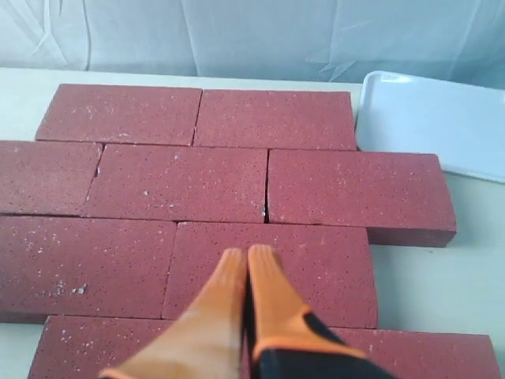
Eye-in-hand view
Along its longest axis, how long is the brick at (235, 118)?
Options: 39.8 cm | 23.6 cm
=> 23.6 cm
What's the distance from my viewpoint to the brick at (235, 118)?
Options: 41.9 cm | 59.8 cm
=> 59.8 cm
